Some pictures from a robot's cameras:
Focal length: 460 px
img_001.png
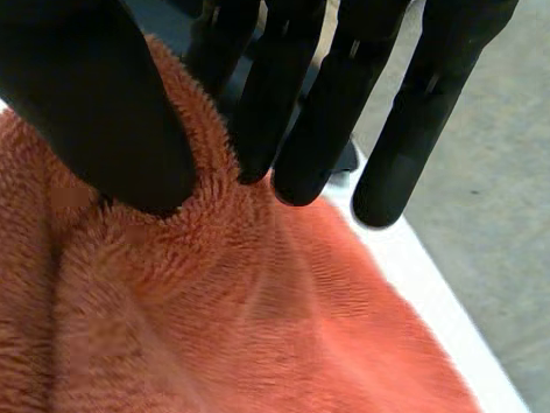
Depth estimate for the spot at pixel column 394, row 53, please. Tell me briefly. About 0.844 metres.
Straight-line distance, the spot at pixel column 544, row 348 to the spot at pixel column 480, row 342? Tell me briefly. Looks like 0.067 metres.
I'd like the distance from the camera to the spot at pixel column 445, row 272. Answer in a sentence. It's about 0.662 metres away.
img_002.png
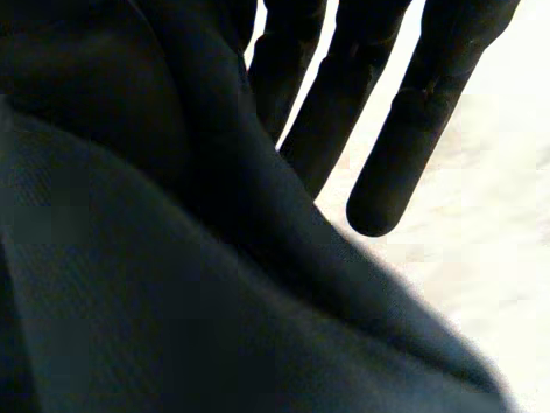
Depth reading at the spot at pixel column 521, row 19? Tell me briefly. Roughly 0.623 metres from the viewpoint.
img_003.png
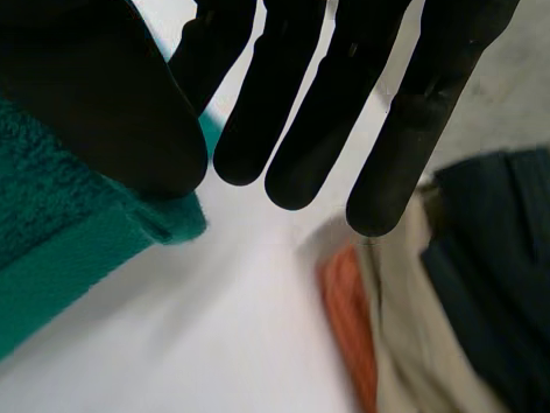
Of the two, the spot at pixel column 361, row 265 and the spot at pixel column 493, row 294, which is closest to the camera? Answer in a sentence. The spot at pixel column 493, row 294 is in front.
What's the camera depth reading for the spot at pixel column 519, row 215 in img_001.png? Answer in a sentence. The spot at pixel column 519, row 215 in img_001.png sits about 0.627 metres away.
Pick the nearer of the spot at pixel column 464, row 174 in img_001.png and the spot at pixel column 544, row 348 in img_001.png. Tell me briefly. The spot at pixel column 544, row 348 in img_001.png.
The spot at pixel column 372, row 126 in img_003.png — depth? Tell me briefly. Looks like 0.562 metres.
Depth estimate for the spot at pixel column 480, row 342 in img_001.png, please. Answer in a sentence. The spot at pixel column 480, row 342 in img_001.png sits about 0.586 metres away.
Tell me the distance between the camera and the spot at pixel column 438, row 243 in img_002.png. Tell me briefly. 0.627 metres from the camera.
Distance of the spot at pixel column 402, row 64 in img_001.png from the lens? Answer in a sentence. That's 0.825 metres.
